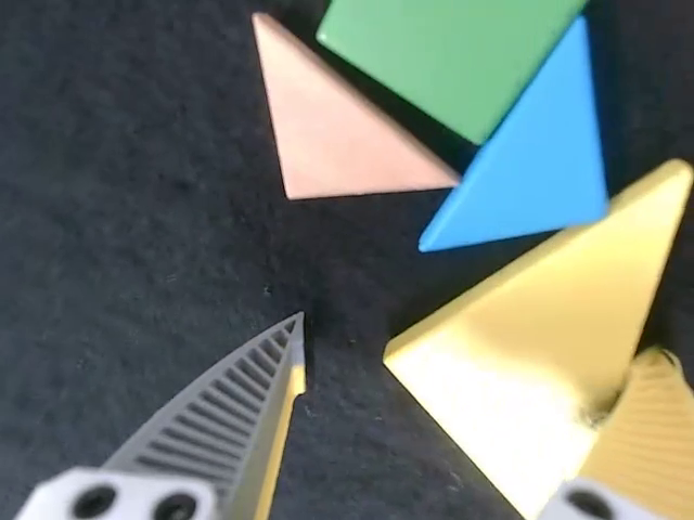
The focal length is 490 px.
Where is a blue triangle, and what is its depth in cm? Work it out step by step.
Location: (531, 173)
Endpoints: (496, 129), (606, 209)
Span in the image = √((606 − 496)² + (209 − 129)²) = 136 px
Physical span ≈ 2.6 cm
Depth = focal length × physical span / span in the image = 490 × 2.6 / 136 = 9.4 cm
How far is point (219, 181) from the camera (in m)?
0.12
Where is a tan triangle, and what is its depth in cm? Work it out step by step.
Location: (325, 135)
Endpoints: (284, 183), (360, 93)
Span in the image = √((360 − 284)² + (183 − 93)²) = 118 px
Physical span ≈ 2.5 cm
Depth = focal length × physical span / span in the image = 490 × 2.5 / 118 = 10.4 cm
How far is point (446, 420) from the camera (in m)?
0.12
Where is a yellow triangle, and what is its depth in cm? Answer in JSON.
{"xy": [542, 347], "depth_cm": 11.0}
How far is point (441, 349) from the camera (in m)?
0.12
